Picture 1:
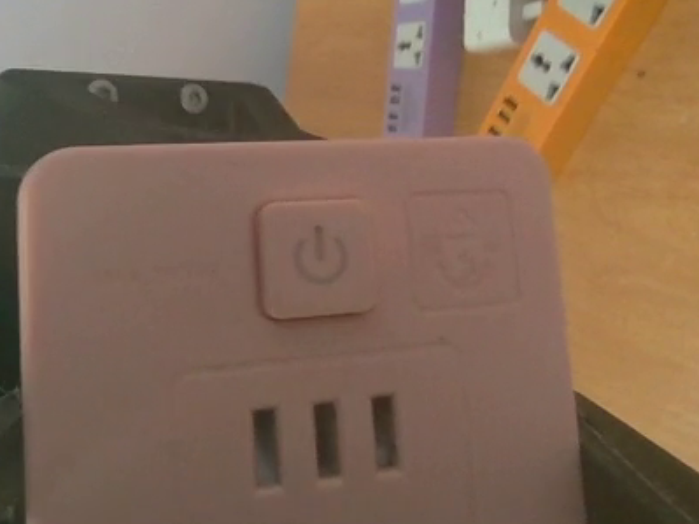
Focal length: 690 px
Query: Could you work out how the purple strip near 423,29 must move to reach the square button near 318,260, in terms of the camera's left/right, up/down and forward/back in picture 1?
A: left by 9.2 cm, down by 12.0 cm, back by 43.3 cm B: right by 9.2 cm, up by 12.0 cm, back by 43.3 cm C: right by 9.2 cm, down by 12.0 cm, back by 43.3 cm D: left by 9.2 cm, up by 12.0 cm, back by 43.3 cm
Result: A
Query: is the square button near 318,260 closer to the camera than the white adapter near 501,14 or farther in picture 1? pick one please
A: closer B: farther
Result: A
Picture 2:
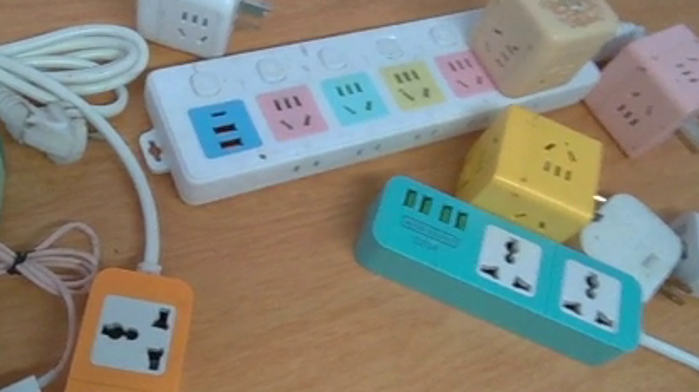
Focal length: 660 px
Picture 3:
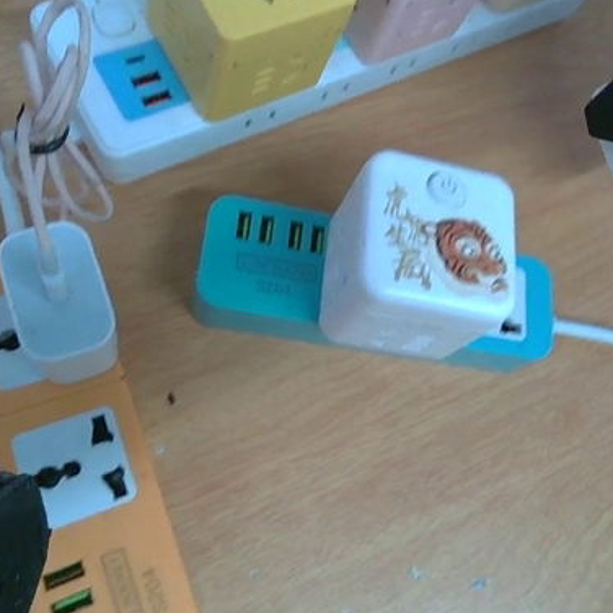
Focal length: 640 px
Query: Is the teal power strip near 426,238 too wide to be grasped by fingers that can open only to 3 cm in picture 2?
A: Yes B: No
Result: A
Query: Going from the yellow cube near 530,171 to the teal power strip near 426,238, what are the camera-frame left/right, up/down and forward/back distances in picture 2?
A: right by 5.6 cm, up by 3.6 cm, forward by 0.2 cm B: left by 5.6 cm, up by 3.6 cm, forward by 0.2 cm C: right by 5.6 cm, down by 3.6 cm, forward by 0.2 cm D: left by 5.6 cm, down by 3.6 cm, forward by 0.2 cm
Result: D
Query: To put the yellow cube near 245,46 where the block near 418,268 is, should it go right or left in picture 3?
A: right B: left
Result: A
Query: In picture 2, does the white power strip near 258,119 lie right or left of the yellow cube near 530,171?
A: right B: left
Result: B
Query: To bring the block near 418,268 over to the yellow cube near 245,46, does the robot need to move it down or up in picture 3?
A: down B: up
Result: B
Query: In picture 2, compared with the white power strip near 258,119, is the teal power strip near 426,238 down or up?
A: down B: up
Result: A
